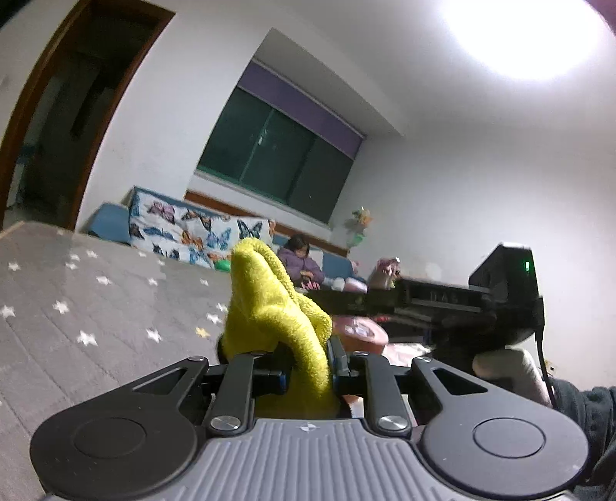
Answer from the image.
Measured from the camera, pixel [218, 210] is 2.53 m away.
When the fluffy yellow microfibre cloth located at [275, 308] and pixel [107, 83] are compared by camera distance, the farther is pixel [107, 83].
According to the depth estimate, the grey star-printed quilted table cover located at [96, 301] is 0.31 m from the camera.
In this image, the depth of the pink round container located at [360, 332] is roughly 0.21 m.
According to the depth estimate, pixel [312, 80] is 2.69 m from the camera.
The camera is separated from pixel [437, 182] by 2.71 m.
